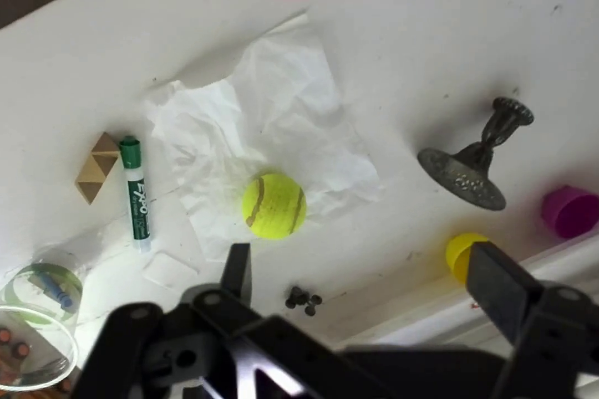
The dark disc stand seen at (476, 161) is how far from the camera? The camera sees the dark disc stand seen at (476, 161) at a depth of 38.7 centimetres.
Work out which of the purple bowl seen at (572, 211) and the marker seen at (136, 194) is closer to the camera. Comparing how far the purple bowl seen at (572, 211) and the marker seen at (136, 194) are from the camera, the nearer is the marker.
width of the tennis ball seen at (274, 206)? Measured across, the tennis ball seen at (274, 206) comes to 6.1 centimetres.
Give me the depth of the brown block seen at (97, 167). The brown block seen at (97, 167) lies at roughly 35.8 centimetres from the camera.
